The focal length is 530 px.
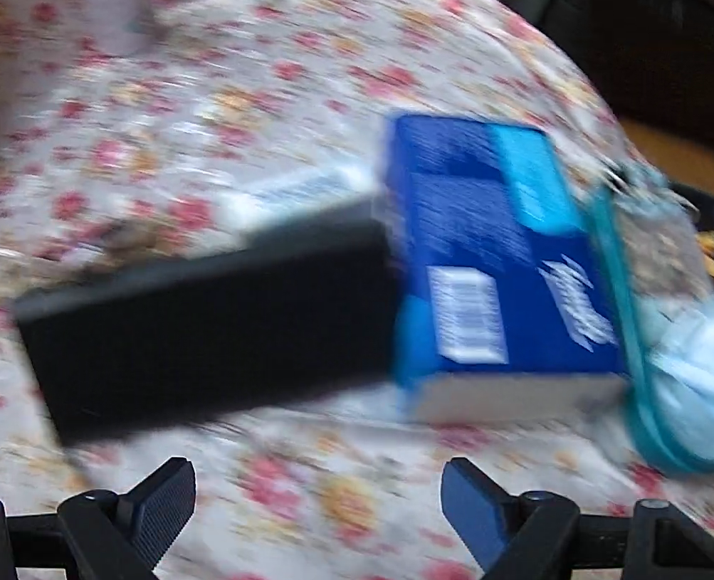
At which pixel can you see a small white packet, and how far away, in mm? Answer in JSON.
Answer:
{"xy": [303, 191], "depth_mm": 253}

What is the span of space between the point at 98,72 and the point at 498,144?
0.348 m

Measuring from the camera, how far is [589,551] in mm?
83

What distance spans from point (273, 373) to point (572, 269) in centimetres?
14.4

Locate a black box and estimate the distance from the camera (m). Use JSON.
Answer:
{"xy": [211, 336], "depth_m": 0.217}

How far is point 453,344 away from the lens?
202 mm

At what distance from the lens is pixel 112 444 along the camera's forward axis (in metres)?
0.225

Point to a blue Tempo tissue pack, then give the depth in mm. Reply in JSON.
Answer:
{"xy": [495, 265], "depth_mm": 224}

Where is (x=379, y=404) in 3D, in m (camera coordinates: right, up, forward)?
(0.011, -0.054, 0.248)

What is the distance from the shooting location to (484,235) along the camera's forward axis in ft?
0.763

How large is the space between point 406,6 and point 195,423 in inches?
17.78

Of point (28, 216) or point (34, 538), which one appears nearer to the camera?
point (34, 538)

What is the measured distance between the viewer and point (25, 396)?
233mm

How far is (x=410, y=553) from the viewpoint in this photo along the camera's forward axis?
0.212 m

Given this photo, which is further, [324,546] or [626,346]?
[626,346]

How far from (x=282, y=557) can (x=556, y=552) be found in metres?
0.164

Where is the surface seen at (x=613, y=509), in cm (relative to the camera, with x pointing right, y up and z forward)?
(12.8, -10.4, 22.3)

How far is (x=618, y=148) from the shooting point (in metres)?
0.470

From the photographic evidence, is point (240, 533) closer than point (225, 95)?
Yes

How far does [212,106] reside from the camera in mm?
370
